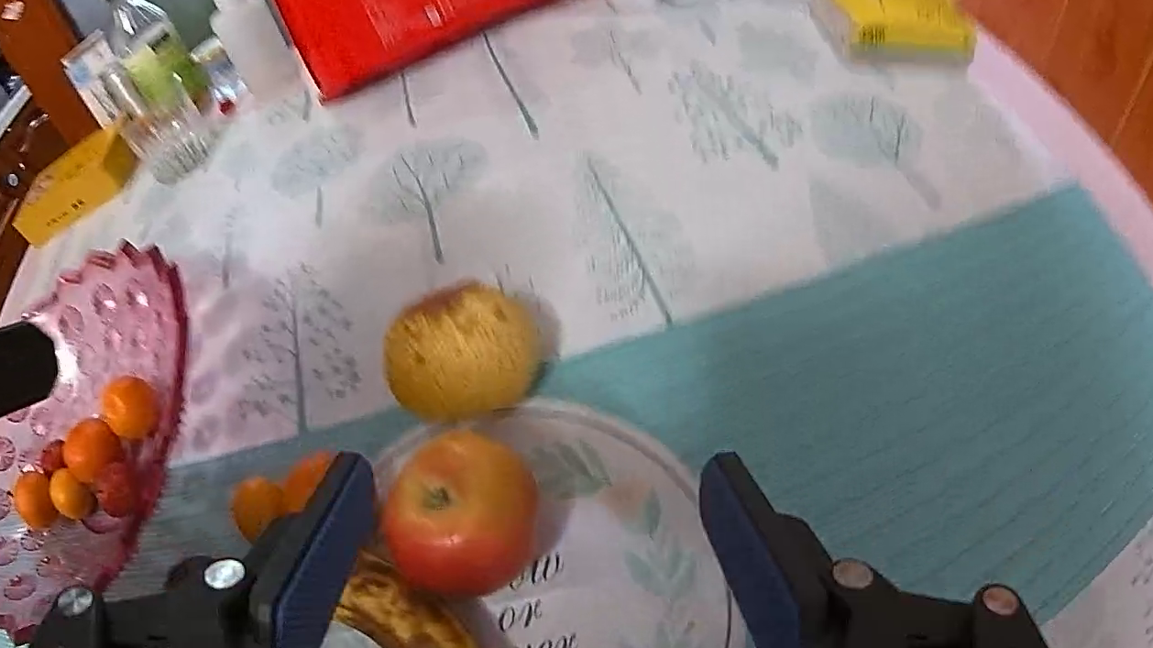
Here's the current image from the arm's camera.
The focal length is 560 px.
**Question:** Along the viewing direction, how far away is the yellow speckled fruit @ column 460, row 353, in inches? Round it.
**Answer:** 9 in.

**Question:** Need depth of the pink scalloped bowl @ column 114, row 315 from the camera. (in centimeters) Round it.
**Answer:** Roughly 33 cm.

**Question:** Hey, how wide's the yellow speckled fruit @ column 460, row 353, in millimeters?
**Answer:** Probably around 72 mm.

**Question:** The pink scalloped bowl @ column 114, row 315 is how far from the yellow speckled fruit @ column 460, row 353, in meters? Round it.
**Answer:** Best guess: 0.29 m.

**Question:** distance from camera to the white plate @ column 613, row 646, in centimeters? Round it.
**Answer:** 21 cm or so.

